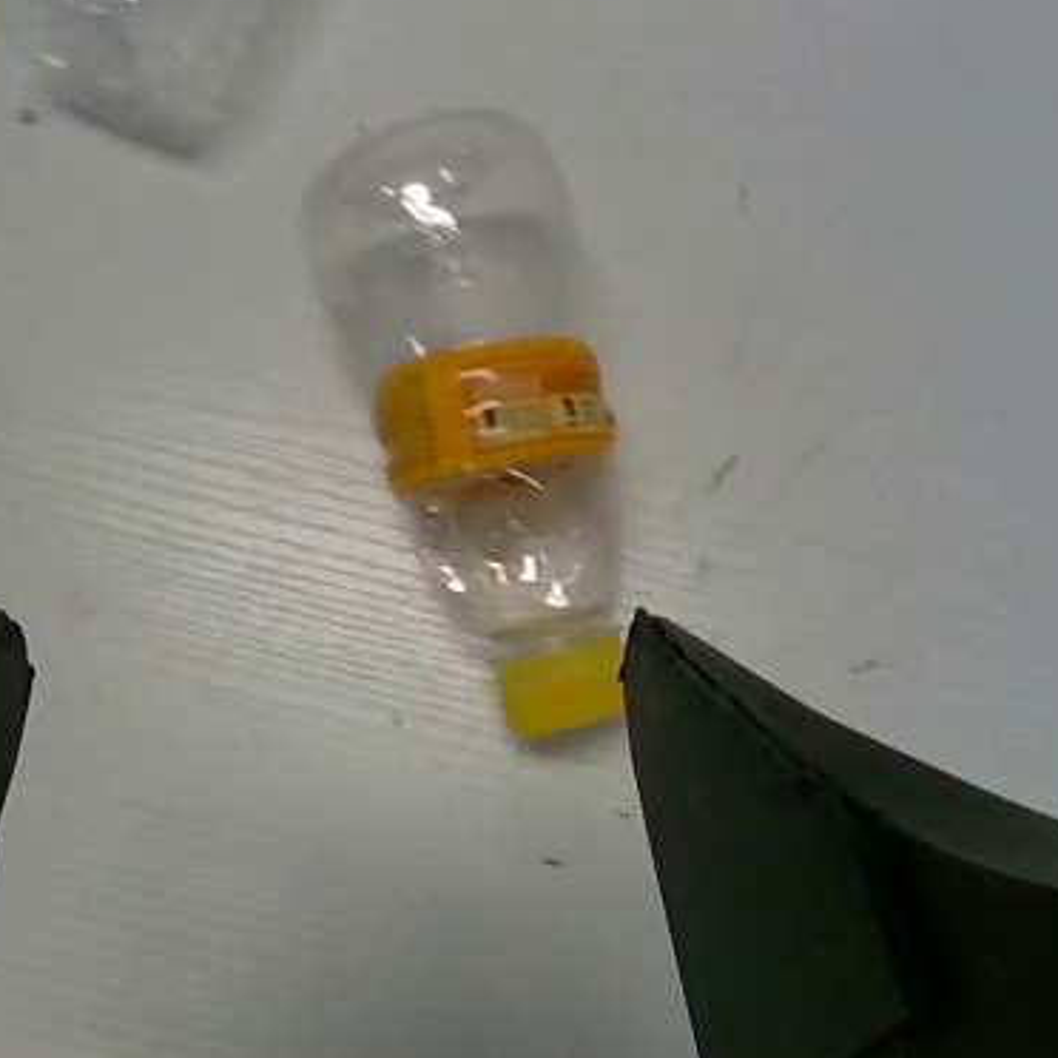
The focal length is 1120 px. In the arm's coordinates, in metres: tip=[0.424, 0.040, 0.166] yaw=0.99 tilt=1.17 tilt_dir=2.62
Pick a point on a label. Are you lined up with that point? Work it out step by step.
Label: at (519, 402)
Where the gripper would land if lowered vertically: (415, 735)
Error right in the image ~ 0.028 m
Error up in the image ~ 0.069 m
Image right, in the arm's axes = (cos(yaw), sin(yaw)) = (cos(0.99), sin(0.99)) = (0.549, 0.836)
Image up, in the arm's axes = (-sin(yaw), cos(yaw)) = (-0.836, 0.549)
Move = error right * image right + error up * image up = 0.028 * (0.549, 0.836) + 0.069 * (-0.836, 0.549) = (-0.042, 0.061) m
New position = tip + move = (0.424, 0.040) + (-0.042, 0.061) = (0.382, 0.101) m
Distance to move = sqrt((-0.042)**2 + 0.061**2) = 0.074 m
Lined up (within 0.02 m)? 0.074 >= 0.02, so no
